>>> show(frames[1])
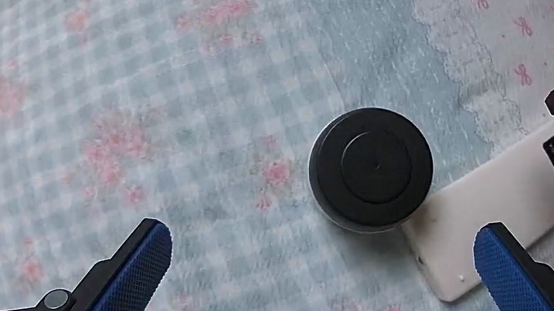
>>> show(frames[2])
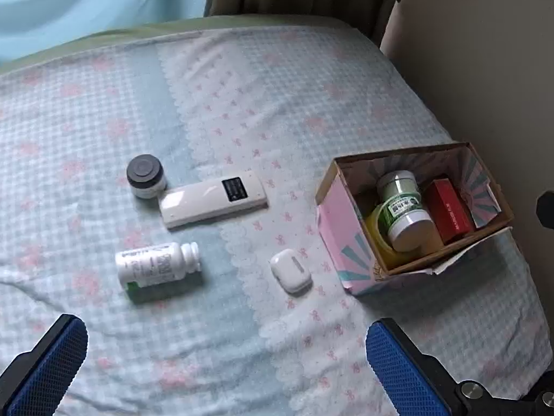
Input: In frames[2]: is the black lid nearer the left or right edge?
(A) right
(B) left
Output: B
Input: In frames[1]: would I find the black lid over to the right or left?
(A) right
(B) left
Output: A
